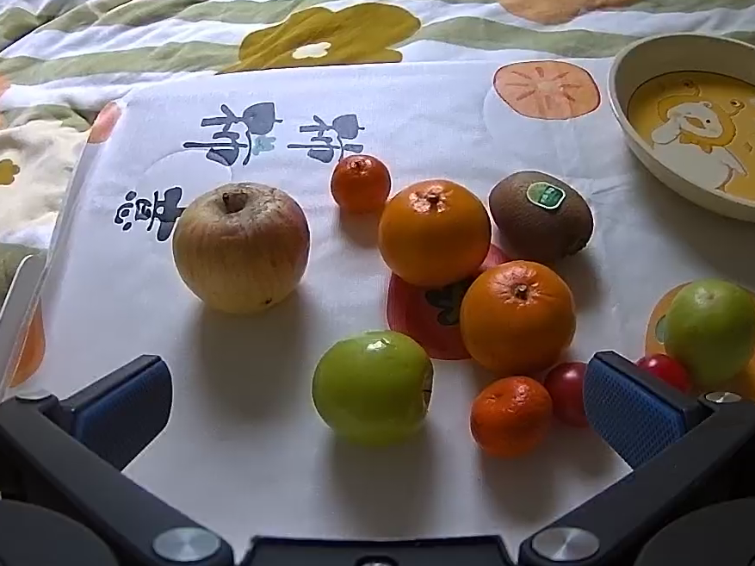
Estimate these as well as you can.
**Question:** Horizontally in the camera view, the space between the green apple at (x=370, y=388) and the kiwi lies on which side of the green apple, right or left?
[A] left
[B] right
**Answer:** [B] right

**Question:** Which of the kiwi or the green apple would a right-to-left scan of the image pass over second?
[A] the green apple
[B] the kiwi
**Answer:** [A] the green apple

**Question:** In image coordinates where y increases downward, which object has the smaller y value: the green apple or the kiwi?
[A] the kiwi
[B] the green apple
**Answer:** [A] the kiwi

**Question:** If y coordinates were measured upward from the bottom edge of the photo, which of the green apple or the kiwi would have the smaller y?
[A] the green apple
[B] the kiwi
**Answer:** [A] the green apple

